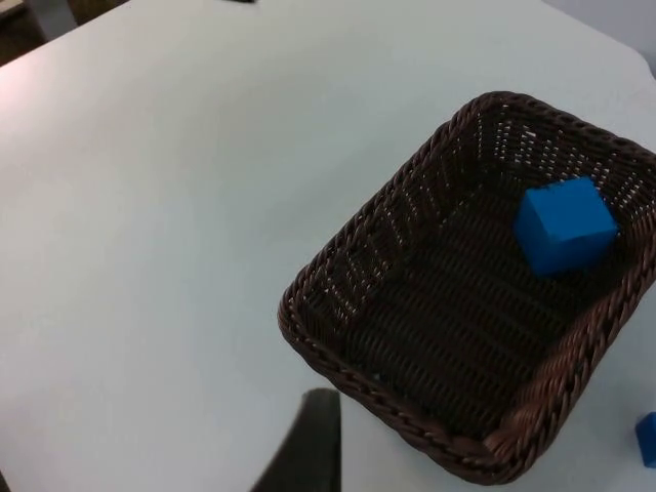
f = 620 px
the block width: 7.1 centimetres.
